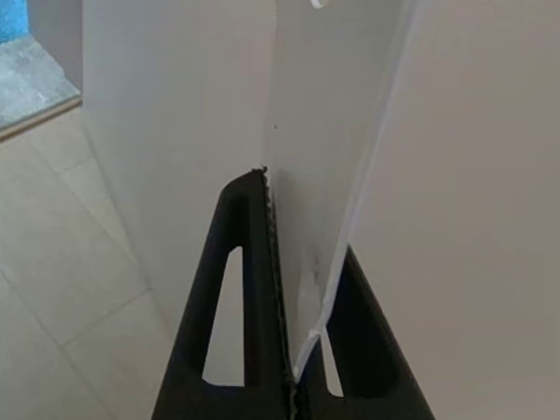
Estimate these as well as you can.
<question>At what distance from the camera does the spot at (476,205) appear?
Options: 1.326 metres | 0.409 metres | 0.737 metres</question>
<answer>0.409 metres</answer>
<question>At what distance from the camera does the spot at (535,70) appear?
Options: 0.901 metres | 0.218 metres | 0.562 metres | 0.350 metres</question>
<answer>0.350 metres</answer>
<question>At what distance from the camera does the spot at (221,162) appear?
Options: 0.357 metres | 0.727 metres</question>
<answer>0.727 metres</answer>
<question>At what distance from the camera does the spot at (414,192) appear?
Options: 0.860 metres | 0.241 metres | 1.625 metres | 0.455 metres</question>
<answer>0.455 metres</answer>
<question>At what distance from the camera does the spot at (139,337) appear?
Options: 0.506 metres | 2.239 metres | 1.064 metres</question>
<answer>1.064 metres</answer>
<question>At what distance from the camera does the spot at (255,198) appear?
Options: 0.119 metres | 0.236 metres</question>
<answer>0.119 metres</answer>
